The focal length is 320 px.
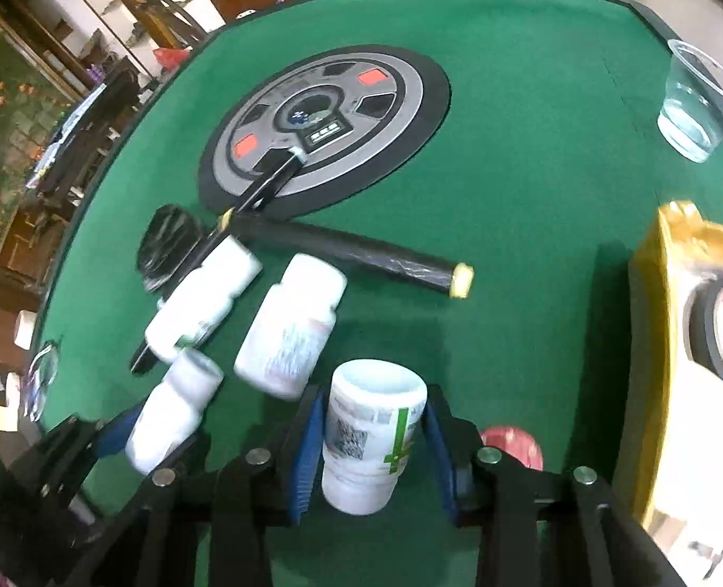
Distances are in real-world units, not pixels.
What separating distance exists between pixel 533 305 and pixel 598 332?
0.037 m

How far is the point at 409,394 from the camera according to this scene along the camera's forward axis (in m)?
0.099

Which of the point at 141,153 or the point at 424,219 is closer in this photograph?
the point at 424,219

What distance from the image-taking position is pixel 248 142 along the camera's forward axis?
248 mm

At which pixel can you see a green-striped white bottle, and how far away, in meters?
(370, 438), 0.094 meters

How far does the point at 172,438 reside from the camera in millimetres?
141

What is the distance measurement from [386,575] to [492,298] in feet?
0.479

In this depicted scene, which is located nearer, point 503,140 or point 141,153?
point 503,140

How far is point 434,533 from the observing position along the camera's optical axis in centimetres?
11.4

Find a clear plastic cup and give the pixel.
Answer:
(699, 103)

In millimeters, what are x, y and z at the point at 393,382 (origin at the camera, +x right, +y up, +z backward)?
(11, -30, -106)

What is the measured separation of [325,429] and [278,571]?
0.110 m

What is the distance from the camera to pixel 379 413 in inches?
3.64

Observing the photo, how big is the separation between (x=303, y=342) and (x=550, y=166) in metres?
0.171

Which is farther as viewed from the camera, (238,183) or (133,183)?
(133,183)

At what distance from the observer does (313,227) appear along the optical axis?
0.163 metres

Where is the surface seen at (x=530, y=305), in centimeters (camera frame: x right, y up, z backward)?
(7.9, -0.5, -13.8)

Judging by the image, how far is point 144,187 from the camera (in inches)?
11.63

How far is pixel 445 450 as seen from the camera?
3.08 inches
